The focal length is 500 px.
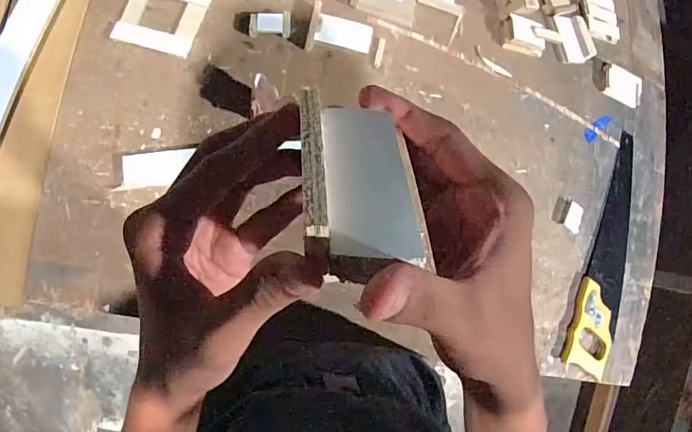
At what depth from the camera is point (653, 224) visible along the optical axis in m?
0.753

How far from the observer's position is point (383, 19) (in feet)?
2.205

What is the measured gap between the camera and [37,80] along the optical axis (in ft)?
1.868

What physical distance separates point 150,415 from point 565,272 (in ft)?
2.184

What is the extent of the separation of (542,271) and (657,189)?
300 mm

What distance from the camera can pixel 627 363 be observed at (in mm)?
747

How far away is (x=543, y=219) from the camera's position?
72.1 cm

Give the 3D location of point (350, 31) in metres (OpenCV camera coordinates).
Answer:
(0.015, -0.256, 0.663)

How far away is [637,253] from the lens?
2.444 ft

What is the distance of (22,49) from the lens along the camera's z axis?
1.758 feet

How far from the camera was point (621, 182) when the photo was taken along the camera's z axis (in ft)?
2.457

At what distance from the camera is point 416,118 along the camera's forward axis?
240mm

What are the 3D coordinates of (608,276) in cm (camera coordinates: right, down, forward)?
(43.1, 7.5, 73.1)

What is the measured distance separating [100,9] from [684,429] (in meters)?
1.481

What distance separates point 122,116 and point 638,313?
862 millimetres

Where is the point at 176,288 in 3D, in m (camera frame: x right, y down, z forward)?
(-0.077, 0.032, 0.217)
